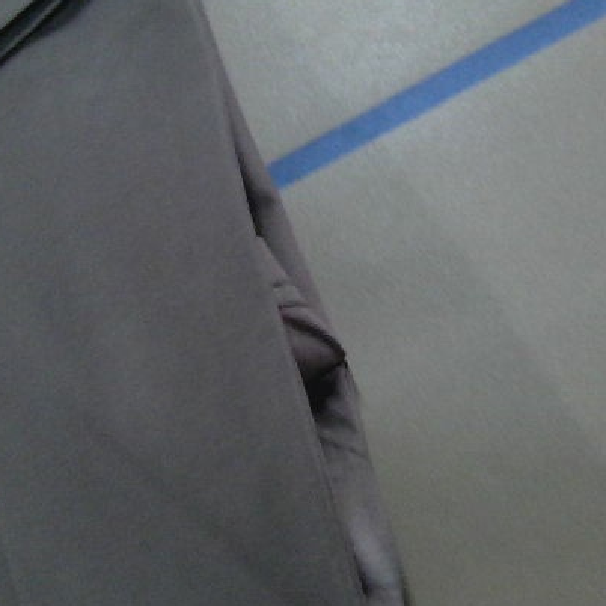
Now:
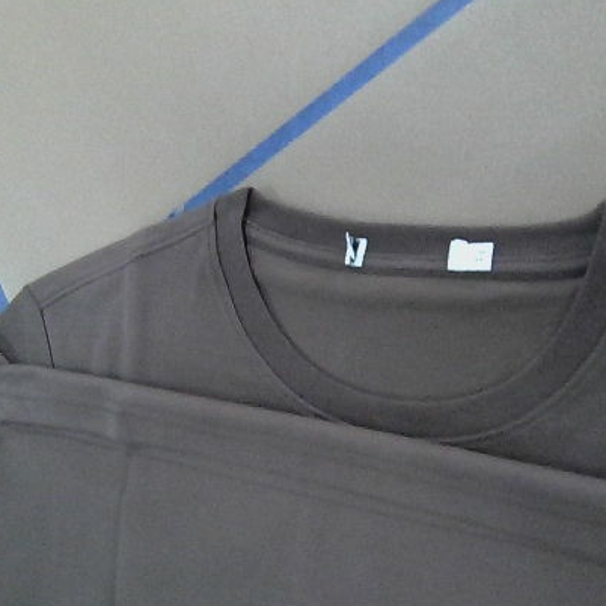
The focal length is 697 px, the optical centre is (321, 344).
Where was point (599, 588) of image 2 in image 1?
out of view
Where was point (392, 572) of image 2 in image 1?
out of view
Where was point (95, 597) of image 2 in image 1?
out of view
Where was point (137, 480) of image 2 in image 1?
out of view
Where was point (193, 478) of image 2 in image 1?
out of view
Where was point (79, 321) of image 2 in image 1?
out of view
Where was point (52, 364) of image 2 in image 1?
out of view
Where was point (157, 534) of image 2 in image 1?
out of view
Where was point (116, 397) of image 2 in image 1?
out of view
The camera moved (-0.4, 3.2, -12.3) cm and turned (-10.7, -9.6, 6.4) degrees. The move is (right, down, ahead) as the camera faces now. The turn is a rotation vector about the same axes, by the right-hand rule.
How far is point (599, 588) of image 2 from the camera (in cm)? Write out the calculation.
Same point in image 1: out of view, so can't triangulate
Estimated depth ≈ 29.2 cm
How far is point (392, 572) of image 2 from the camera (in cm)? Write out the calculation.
Same point in image 1: out of view, so can't triangulate
Estimated depth ≈ 32.6 cm
